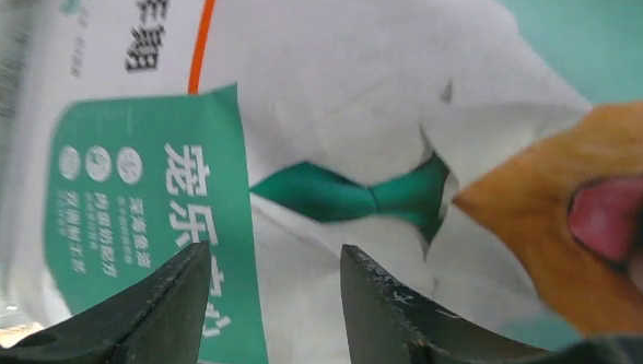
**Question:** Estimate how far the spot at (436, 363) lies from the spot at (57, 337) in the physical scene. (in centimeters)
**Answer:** Around 5.7 centimeters

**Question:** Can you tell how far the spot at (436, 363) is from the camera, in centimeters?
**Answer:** Around 6.1 centimeters

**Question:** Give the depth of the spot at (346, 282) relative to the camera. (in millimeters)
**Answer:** Around 136 millimeters

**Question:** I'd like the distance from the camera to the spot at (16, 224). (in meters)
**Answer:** Around 0.215 meters

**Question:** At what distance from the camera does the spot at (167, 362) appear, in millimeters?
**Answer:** Around 90 millimeters

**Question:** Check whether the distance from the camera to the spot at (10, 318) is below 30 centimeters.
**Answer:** Yes

